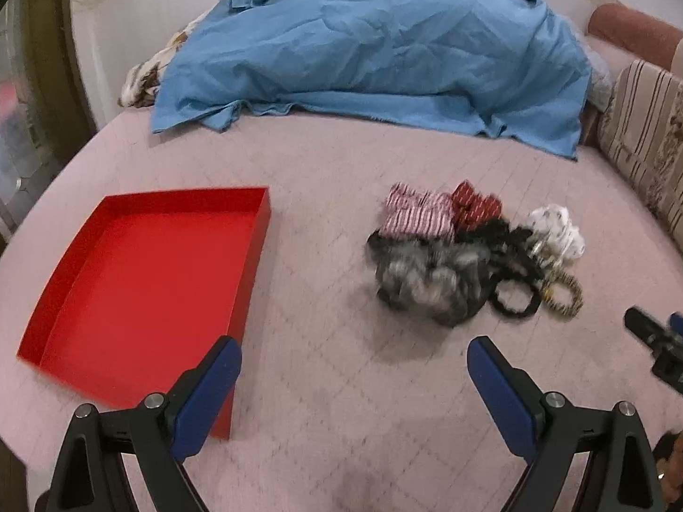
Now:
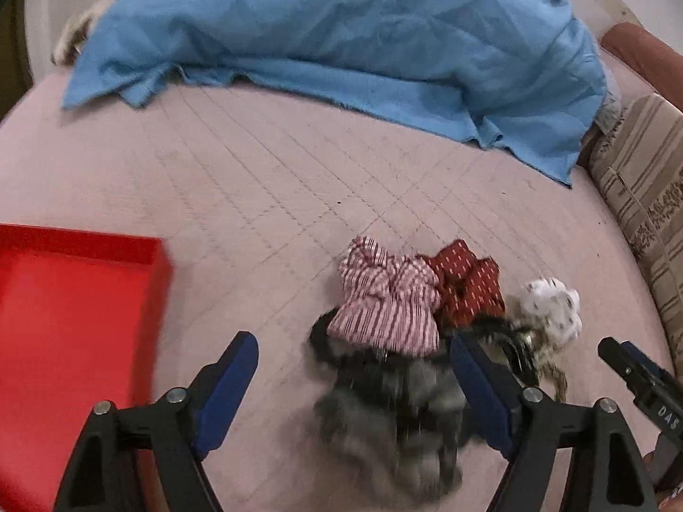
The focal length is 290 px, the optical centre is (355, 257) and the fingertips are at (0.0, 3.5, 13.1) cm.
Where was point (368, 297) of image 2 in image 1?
[402, 209]
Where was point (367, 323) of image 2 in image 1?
[403, 220]
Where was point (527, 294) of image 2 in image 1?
[527, 218]
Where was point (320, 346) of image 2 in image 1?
[374, 244]
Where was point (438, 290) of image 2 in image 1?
[452, 207]
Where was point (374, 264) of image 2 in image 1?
[405, 194]
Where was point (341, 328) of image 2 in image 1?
[387, 227]
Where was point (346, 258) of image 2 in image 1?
[388, 198]
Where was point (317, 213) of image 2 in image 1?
[368, 180]
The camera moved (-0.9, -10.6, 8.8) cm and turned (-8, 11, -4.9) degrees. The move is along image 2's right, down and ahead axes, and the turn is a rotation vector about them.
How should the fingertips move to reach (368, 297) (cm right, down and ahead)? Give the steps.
In image 1: (402, 209)
Lens distortion: small
Corrected for the turn = (402, 209) rotated by (8, -11, 4.9) degrees = (352, 169)
Parallax in y = 169 − 297 = -128 px
Pixels from centre = 169 − 257 = -88 px
Depth = (focal length × move down − pixels from centre × move ahead) ÷ parallax = (290 × (-10.6) − (-88) × 8.8) ÷ (-128) = (-3074 − (-774.4)) ÷ (-128) = -2299.6 ÷ (-128) = 18.0 cm
Right of the camera = (x − centre x) × depth ÷ focal length = (368 − 355) × 18.0 ÷ 290 = 0.8 cm
Down from the camera = (y − centre y) × depth ÷ focal length = (297 − 257) × 18.0 ÷ 290 = 2.5 cm
From the fingertips = (right, down, depth) − fingertips = (0.8, 2.5, 18.0) − (0.0, 3.5, 13.1) = (0.8, -1.0, 4.9) cm
Between the fingers? no
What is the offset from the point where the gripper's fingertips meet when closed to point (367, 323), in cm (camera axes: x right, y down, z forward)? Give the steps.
In image 1: (403, 220)
Lens distortion: small
Corrected for the turn = (403, 220) rotated by (8, -11, 4.9) degrees = (352, 181)
Parallax in y = 181 − 323 = -142 px
Pixels from centre = 181 − 257 = -76 px
Depth = (focal length × move down − pixels from centre × move ahead) ÷ parallax = (290 × (-10.6) − (-76) × 8.8) ÷ (-142) = (-3074 − (-668.8)) ÷ (-142) = -2405.2 ÷ (-142) = 16.9 cm
Right of the camera = (x − centre x) × depth ÷ focal length = (367 − 355) × 16.9 ÷ 290 = 0.7 cm
Down from the camera = (y − centre y) × depth ÷ focal length = (323 − 257) × 16.9 ÷ 290 = 3.8 cm
From the fingertips = (right, down, depth) − fingertips = (0.7, 3.8, 16.9) − (0.0, 3.5, 13.1) = (0.7, 0.3, 3.8) cm
Between the fingers? no
